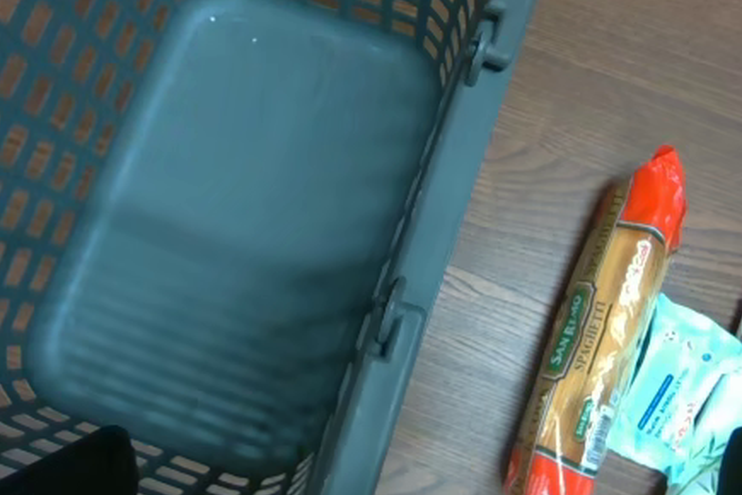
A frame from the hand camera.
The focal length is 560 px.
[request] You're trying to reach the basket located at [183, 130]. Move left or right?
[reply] left
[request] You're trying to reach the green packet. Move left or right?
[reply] right
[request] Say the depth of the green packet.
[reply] about 16.7 inches
